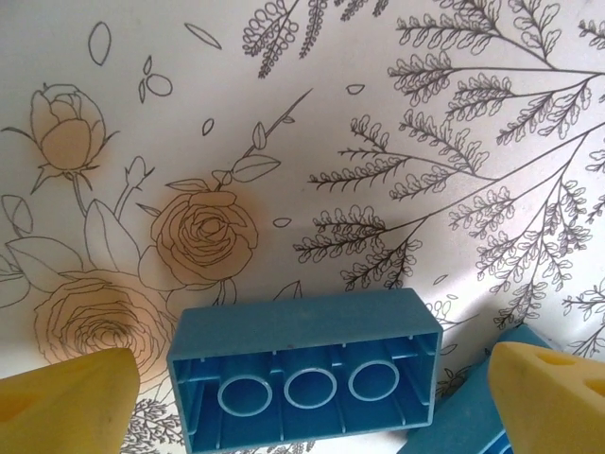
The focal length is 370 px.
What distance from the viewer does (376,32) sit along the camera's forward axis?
0.274 ft

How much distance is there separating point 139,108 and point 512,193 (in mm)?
99

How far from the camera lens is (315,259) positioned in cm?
10.2

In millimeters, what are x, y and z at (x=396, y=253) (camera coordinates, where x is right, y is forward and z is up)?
(26, 105, -7)

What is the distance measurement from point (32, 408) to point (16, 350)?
5.0 cm

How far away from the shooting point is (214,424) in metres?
0.10

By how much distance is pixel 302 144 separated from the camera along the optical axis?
0.297 feet

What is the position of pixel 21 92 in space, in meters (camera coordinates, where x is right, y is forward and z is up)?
(-0.062, 0.079, 0.029)

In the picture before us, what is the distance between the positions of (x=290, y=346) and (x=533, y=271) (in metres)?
0.08

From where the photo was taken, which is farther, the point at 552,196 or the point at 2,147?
the point at 552,196

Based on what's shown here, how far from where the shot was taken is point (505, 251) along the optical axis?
0.358 ft

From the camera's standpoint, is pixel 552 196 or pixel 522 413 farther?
pixel 552 196

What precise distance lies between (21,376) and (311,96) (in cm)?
8.7

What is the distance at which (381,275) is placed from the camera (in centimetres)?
10.7

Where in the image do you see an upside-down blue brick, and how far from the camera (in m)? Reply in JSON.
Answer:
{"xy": [302, 378], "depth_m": 0.094}

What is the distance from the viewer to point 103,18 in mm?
76

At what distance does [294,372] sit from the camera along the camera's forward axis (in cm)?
8.7

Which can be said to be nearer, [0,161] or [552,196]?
[0,161]
